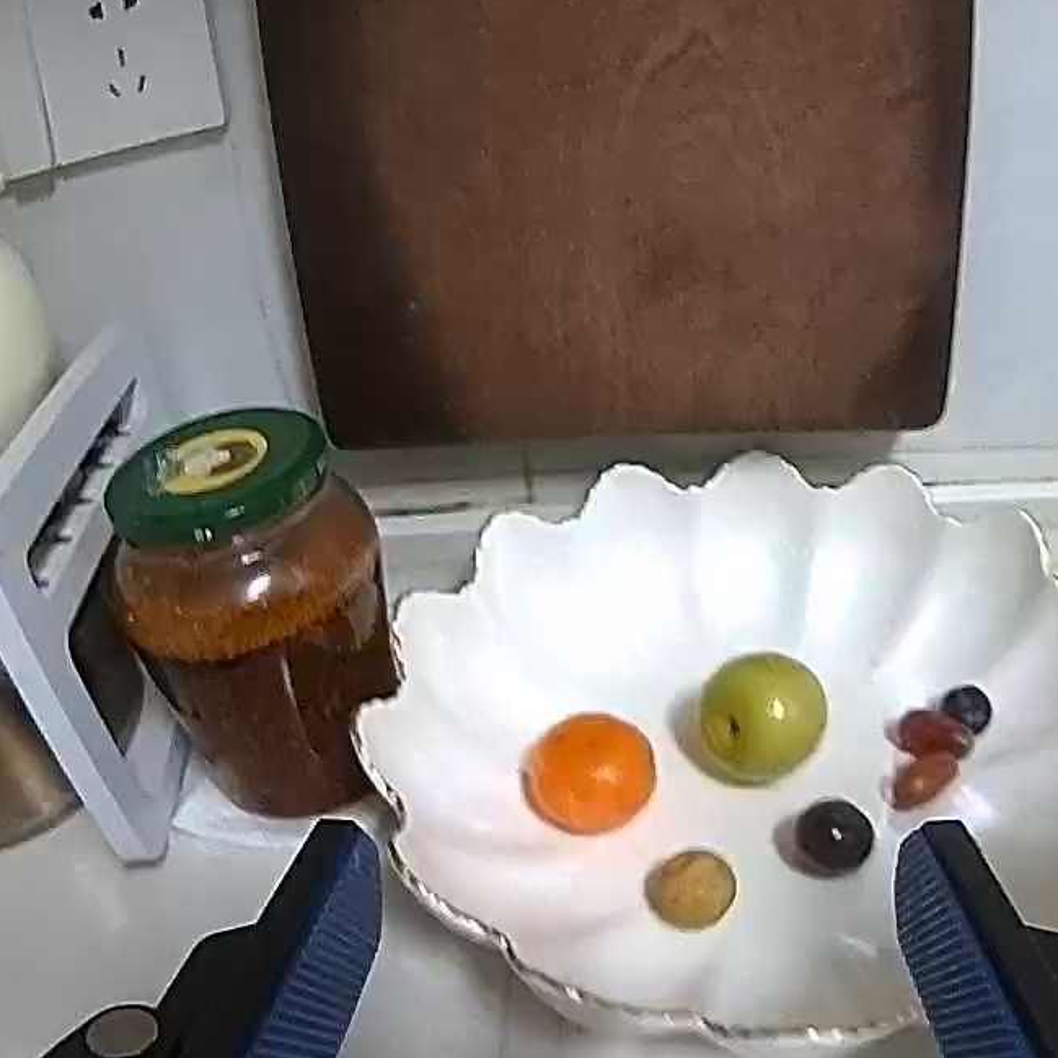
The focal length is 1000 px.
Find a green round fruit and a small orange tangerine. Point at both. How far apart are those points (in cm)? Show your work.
Green round fruit: at (765, 716), depth ≈ 35.5 cm
Small orange tangerine: at (589, 773), depth ≈ 34.7 cm
Gap across the image ≈ 6.5 cm
Depth gap = 35.5 - 34.7 = 0.8 cm
Total distance = √(gap across the image² + depth gap²) = √(6.5² + 0.8²) = 6.5 cm
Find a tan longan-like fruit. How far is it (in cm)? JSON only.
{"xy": [692, 887], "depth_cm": 31.9}
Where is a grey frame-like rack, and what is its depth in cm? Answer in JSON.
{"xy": [64, 599], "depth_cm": 30.7}
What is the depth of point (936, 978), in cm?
10.1
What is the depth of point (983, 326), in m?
0.427
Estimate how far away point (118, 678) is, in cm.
35.1
